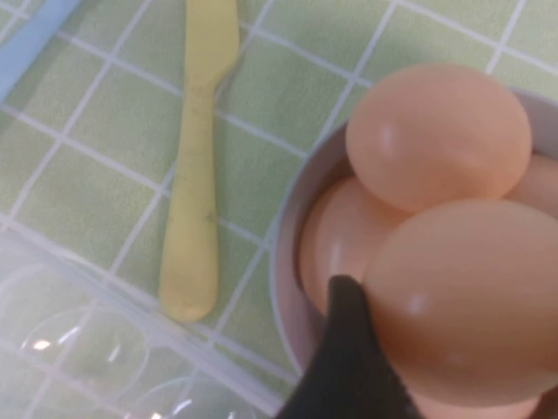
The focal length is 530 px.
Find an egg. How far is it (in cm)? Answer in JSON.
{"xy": [438, 134], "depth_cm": 13.8}
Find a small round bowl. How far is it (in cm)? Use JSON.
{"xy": [305, 189], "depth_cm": 17.6}
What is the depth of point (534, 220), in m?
0.104
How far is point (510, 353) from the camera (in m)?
0.094
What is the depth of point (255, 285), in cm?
20.5
